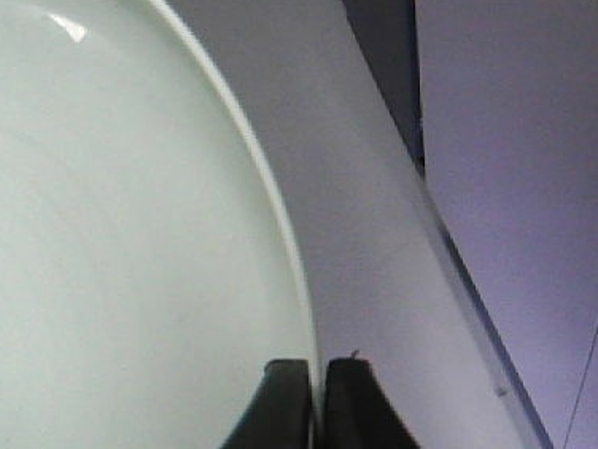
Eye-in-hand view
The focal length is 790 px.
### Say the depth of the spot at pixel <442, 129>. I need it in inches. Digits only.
39.0

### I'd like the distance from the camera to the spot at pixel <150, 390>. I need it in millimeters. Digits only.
148

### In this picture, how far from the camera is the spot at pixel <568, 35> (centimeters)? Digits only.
54.5

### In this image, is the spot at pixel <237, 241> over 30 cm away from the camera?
No.

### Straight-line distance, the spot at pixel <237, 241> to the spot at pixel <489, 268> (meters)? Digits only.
0.873

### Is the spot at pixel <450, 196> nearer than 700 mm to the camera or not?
No.

